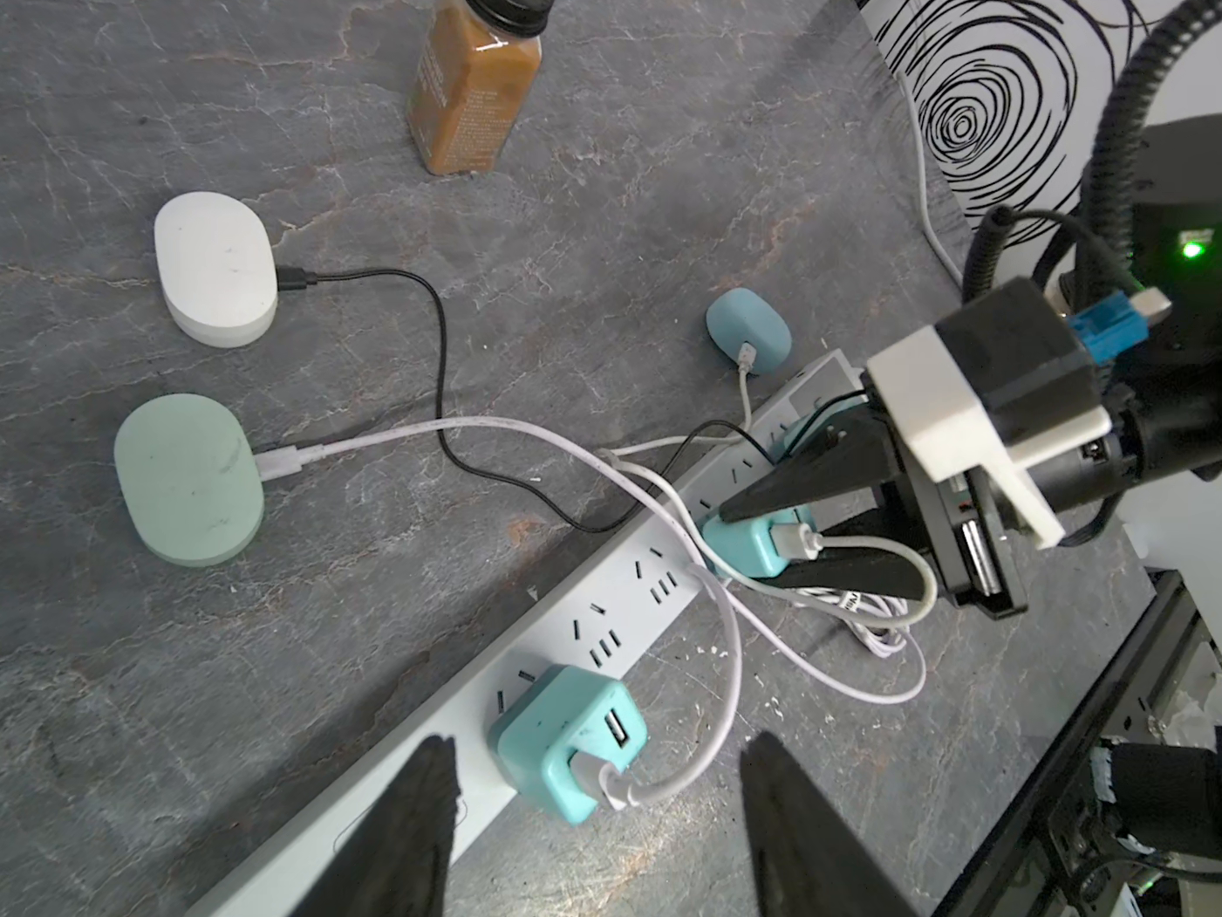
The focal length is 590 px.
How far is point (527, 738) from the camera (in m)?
0.206
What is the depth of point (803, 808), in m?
0.074
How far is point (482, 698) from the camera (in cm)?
22.7
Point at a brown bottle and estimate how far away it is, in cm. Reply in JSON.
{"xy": [482, 54], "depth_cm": 26.8}
